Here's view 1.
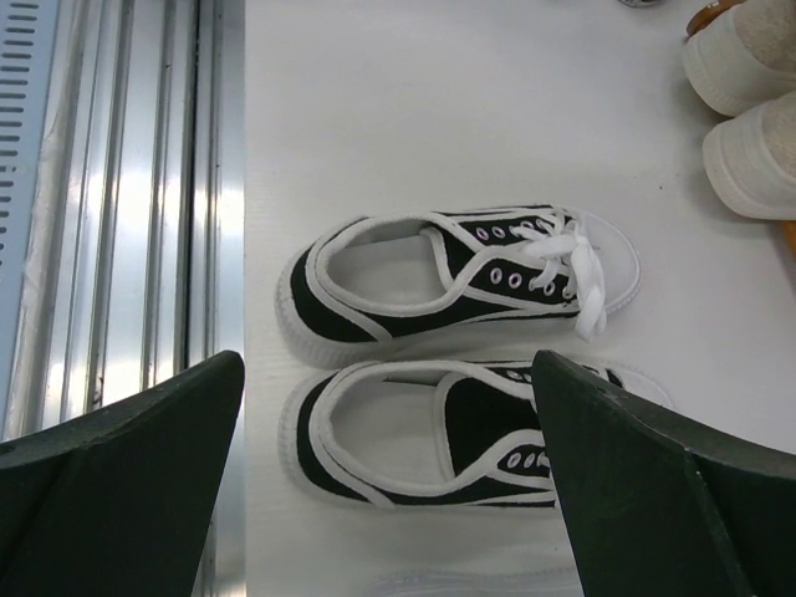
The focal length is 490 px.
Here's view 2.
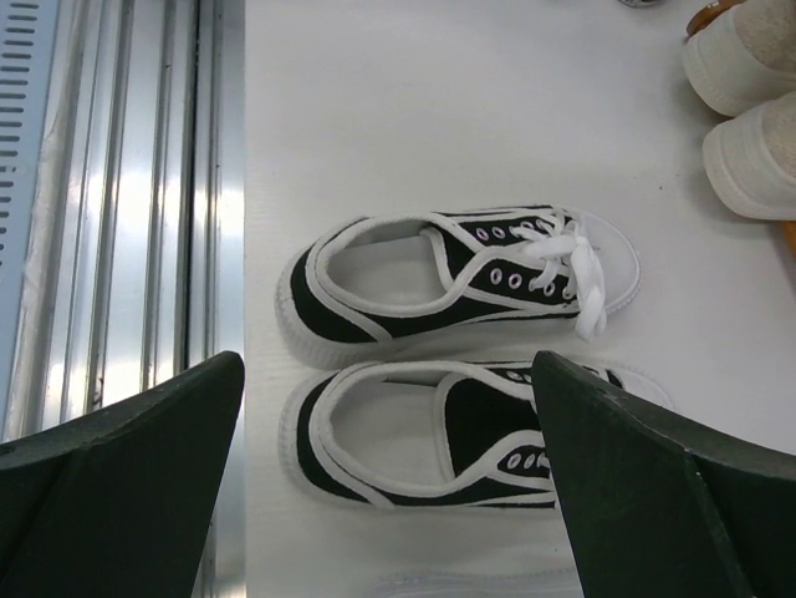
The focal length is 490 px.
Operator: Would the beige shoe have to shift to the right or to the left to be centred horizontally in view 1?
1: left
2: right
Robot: 1
